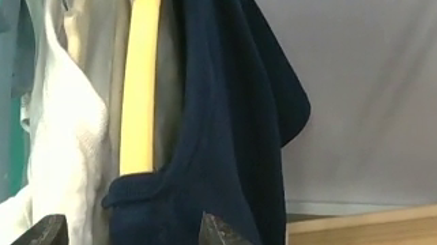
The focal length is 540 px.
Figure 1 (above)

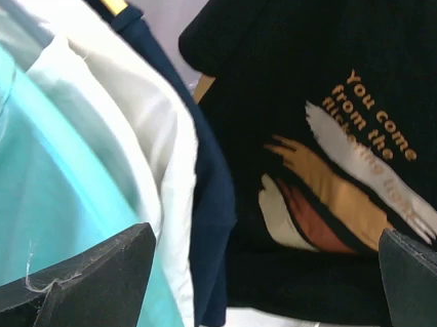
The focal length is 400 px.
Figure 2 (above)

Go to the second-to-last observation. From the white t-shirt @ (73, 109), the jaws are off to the right as seen in the photo.
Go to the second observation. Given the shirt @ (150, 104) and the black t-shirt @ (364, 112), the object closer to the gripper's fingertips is the shirt.
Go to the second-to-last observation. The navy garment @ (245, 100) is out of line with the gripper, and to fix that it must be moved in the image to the left.
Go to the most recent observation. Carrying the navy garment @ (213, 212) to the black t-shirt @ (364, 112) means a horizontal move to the right in the frame.
